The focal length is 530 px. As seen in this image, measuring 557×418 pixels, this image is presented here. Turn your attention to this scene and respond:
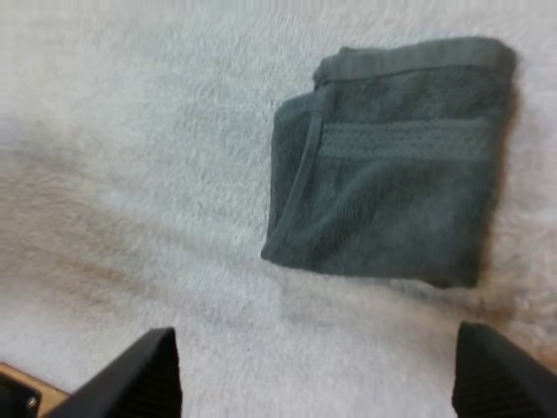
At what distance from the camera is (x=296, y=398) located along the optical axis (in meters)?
0.333

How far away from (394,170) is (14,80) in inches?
14.89

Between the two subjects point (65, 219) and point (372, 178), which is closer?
point (372, 178)

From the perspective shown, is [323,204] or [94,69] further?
[94,69]

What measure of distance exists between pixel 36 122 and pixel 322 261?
31.2 cm

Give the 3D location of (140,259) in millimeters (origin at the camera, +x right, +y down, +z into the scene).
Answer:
(-112, 33, 413)

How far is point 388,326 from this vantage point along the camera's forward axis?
12.45 inches

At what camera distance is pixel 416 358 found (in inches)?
12.08

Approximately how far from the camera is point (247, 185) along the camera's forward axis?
38.1 centimetres

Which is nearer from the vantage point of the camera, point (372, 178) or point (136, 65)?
point (372, 178)

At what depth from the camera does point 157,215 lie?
0.415 metres

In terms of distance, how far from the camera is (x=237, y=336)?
35.9 cm

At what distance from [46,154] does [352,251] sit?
12.03 inches

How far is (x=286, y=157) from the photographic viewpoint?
340 millimetres

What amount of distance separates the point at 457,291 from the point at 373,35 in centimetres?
18.0

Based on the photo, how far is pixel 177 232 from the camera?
402mm

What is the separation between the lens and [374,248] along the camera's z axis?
11.91 inches

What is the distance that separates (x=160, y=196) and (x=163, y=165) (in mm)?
24

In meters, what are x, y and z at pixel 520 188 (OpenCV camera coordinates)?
(0.133, -0.016, 0.301)

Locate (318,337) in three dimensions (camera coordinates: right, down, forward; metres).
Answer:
(0.021, 0.076, 0.334)

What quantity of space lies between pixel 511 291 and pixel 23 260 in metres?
0.388
